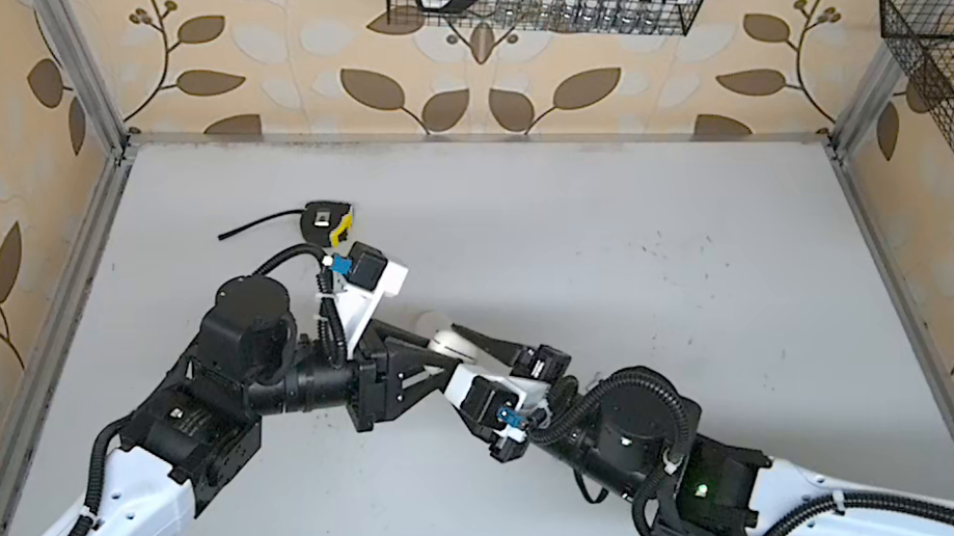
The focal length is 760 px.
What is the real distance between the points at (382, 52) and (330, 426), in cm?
54.3
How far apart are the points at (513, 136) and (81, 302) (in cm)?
69.9
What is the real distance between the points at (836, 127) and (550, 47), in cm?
50.4
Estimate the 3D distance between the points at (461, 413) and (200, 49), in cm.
74.2
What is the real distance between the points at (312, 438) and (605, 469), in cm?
45.8
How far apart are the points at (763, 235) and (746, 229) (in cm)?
2.4
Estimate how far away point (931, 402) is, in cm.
94.2
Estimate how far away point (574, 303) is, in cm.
104.0
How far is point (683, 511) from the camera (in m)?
0.577
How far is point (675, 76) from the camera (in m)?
1.166
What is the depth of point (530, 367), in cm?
64.0
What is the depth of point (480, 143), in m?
1.253
